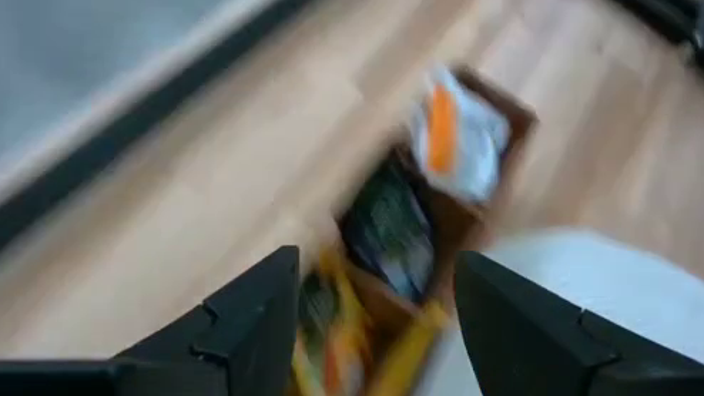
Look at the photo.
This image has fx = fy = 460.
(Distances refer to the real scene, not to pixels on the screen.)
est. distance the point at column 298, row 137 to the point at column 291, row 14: 116 millimetres
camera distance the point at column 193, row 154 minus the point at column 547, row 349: 227 millimetres
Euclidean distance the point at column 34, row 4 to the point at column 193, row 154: 1299 millimetres
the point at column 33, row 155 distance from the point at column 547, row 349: 289 millimetres
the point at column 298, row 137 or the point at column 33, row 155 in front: the point at column 33, row 155
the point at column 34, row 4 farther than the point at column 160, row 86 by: 927 millimetres
